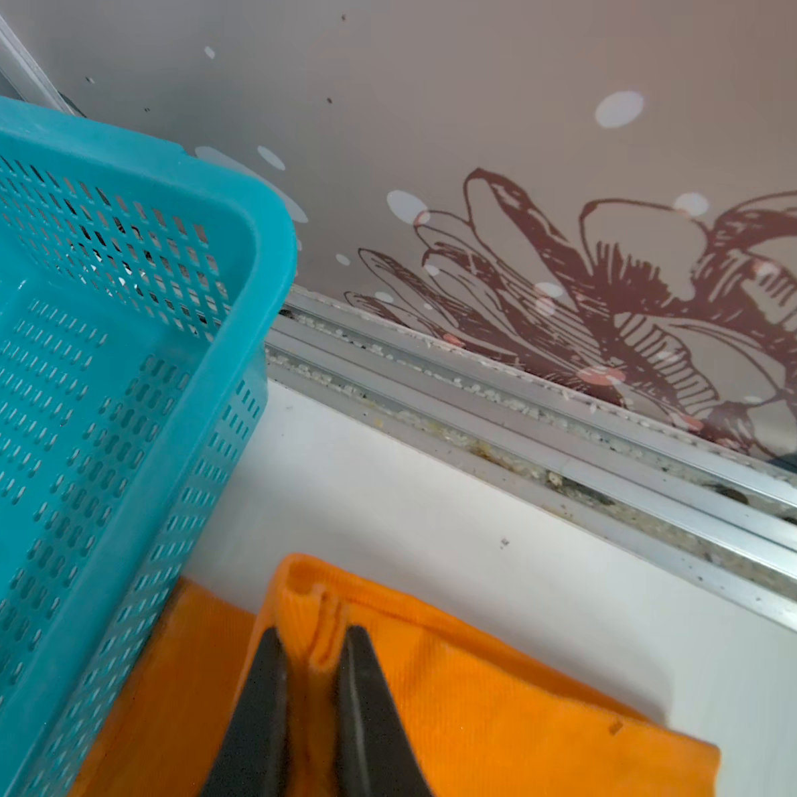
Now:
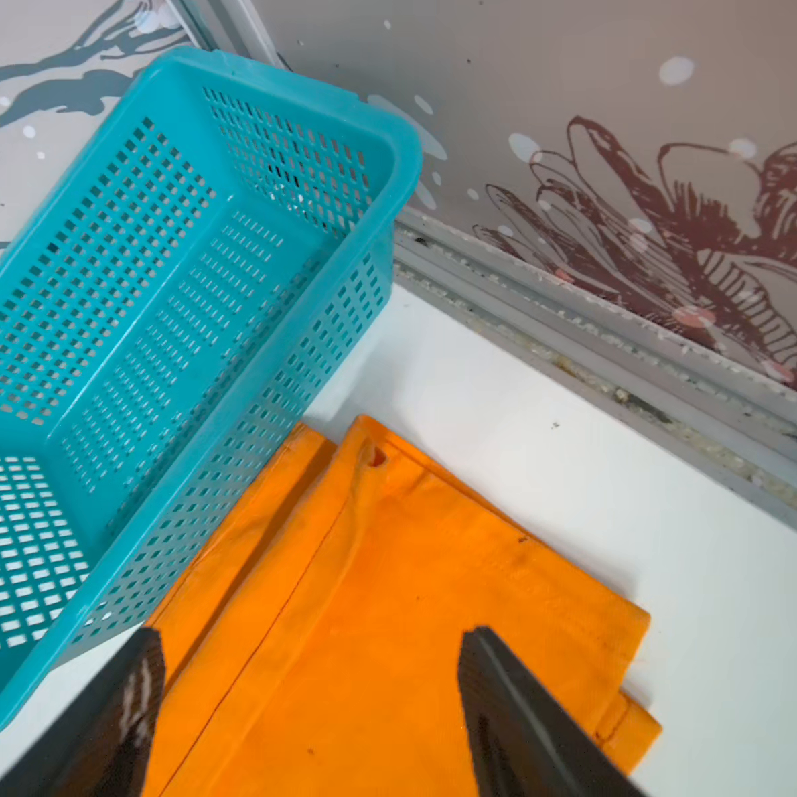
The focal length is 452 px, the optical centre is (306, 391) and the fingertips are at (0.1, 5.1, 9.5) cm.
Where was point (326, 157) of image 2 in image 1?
[154, 233]
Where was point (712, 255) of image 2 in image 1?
[632, 318]
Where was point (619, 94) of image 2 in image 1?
[536, 141]
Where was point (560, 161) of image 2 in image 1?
[453, 222]
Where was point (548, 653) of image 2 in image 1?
out of view
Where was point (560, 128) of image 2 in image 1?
[454, 184]
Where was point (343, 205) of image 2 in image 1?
[187, 292]
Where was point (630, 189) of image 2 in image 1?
[540, 251]
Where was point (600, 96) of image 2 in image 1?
[509, 145]
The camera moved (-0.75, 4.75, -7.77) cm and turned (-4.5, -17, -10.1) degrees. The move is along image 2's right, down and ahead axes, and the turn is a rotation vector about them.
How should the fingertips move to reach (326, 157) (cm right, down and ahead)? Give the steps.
Match in image 1: (154, 233)
Lens distortion: small, but non-square pixels can throw off triangulation
Depth ~ 26.5 cm
Right of the camera ~ 1.2 cm
Down from the camera ~ -12.9 cm
Offset = (right, down, depth) - fingertips = (1.2, -12.9, 26.5) - (0.1, 5.1, 9.5) = (1.1, -18.0, 17.0) cm
Would closing now pinch that exact spot? no
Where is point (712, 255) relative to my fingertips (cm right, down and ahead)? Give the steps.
Match in image 1: (632, 318)
Lens distortion: small
With the camera's turn undone = (632, 318) rotated by (4.5, 17, 10.1) degrees = (925, 344)
Shift in x = 925 - 712 = 213 px
Pixels from centre = 925 - 306 = 619 px
Depth = (focal length * move right - pixels from centre * move ahead) / shift = (452 * (-0.75) - 619 * (-7.77)) / 213 = (-339 - (-4809.63)) / 213 = 4470.63 / 213 = 21.0 cm
Right of the camera ~ 18.9 cm
Down from the camera ~ -5.9 cm
Offset = (right, down, depth) - fingertips = (18.9, -5.9, 21.0) - (0.1, 5.1, 9.5) = (18.8, -11.0, 11.5) cm
Would closing now pinch that exact spot? no
